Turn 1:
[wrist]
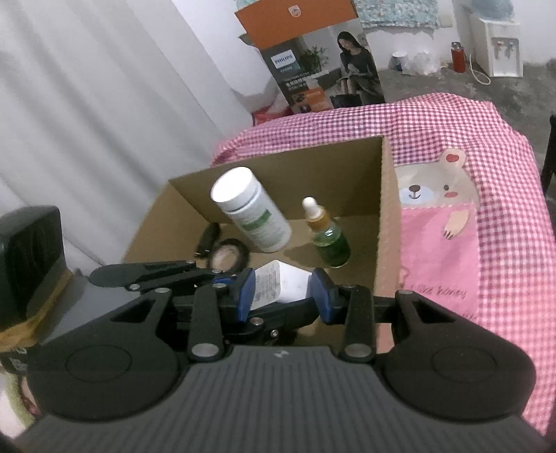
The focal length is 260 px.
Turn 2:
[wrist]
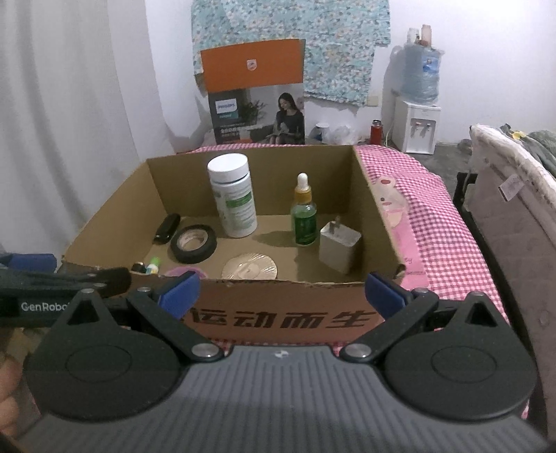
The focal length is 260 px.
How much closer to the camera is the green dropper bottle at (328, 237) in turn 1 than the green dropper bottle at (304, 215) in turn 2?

6.1 centimetres

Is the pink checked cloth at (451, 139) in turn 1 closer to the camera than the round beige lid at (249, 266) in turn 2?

Nope

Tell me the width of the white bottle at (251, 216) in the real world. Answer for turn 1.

About 5.2 centimetres

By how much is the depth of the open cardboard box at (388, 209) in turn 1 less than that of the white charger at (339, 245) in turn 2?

9.8 centimetres

